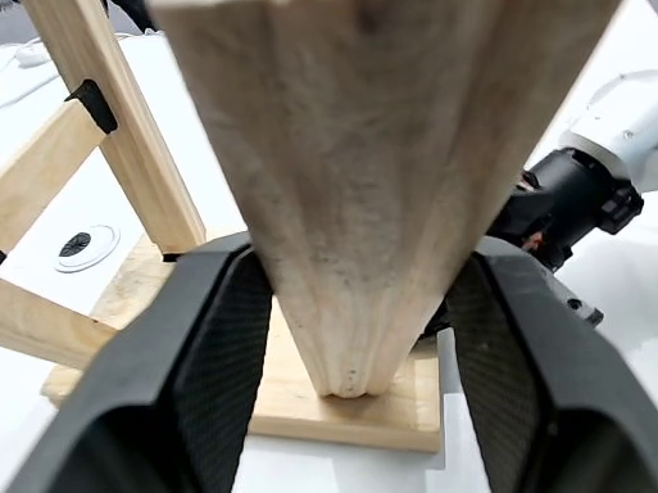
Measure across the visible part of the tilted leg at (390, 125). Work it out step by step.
Physical size ~ 5.1 cm
Edges: (234, 195), (605, 31)
Size in pixels = sqrt((605 - 234)**2 + (195 - 31)**2) = 406 px
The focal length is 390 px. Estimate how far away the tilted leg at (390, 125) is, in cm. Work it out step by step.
Distance = focal length * physical size / size in pixels = 390 * 5.1 / 406 = 4.9 cm
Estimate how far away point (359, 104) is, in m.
0.05
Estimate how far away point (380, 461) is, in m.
0.18
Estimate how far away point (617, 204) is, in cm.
19.3
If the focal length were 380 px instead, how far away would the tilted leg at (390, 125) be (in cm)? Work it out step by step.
Distance = focal length * physical size / size in pixels = 380 * 5.1 / 406 = 4.8 cm
